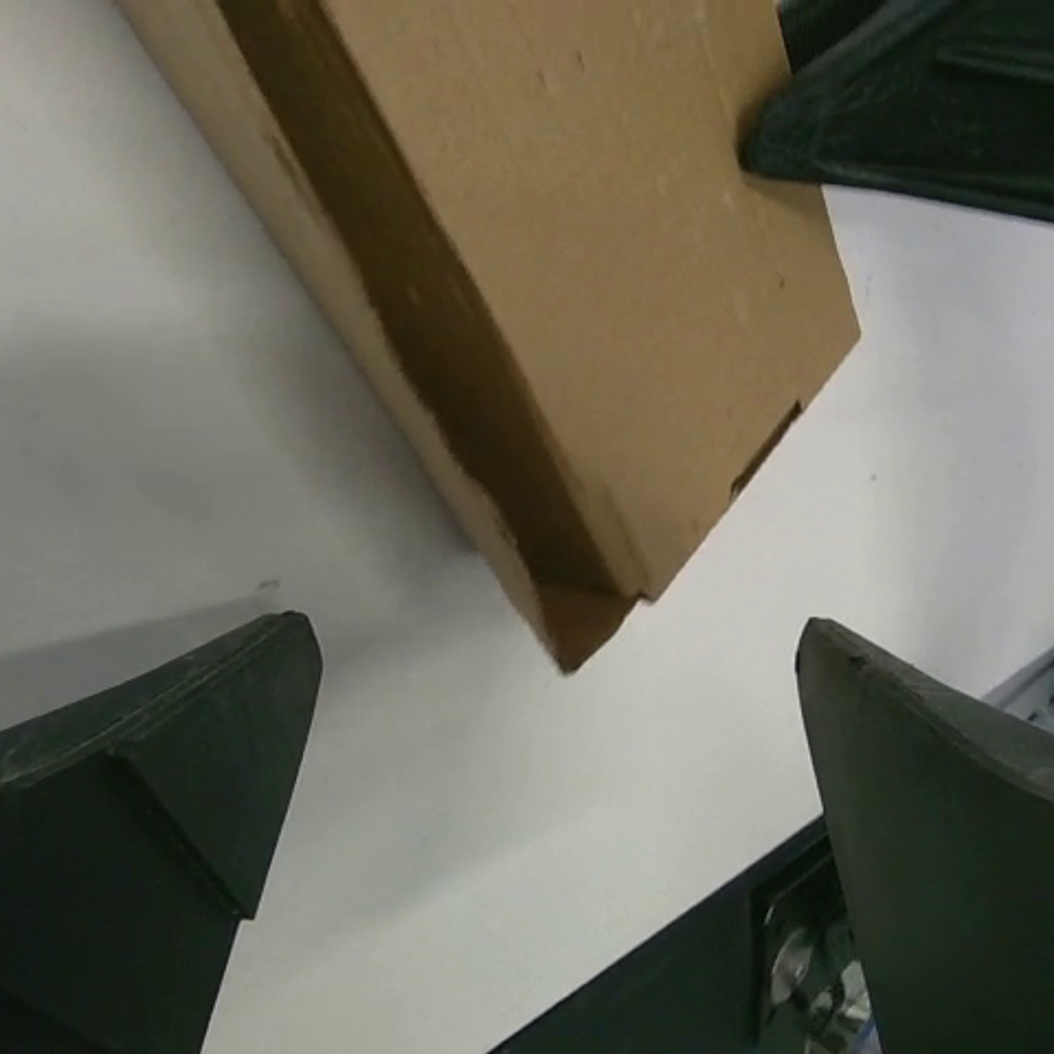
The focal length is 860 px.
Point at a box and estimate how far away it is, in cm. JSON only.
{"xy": [593, 317], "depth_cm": 14.4}
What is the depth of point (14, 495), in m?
0.13
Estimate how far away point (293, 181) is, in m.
0.13
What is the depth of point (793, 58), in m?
0.18
